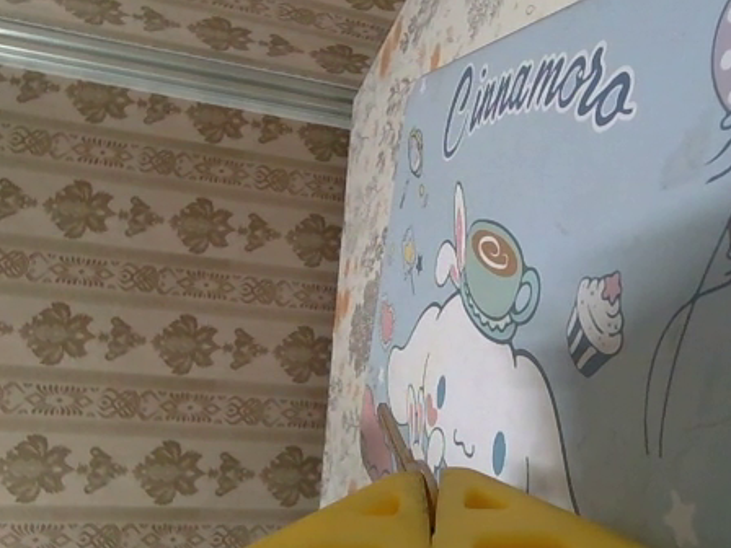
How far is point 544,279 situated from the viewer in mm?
104

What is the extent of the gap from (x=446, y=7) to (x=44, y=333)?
55.7 centimetres

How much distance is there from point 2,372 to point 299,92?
0.46m

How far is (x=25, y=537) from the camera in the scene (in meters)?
0.69

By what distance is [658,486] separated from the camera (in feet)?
0.24

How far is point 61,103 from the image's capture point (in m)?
0.77

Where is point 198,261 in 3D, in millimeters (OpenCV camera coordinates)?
(-196, -15, 775)

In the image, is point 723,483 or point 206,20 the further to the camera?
point 206,20

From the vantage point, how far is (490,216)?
0.414ft

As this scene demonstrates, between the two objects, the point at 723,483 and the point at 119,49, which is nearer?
the point at 723,483

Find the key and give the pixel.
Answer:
(394, 441)

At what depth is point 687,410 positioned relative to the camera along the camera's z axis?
0.230 feet

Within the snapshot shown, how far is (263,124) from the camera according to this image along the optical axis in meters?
0.82

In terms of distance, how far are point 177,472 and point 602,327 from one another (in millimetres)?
720

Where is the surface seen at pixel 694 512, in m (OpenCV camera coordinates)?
(0.036, 0.026, 0.067)

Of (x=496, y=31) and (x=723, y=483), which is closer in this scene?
(x=723, y=483)

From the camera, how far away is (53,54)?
2.476ft

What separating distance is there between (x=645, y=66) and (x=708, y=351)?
4.1 cm
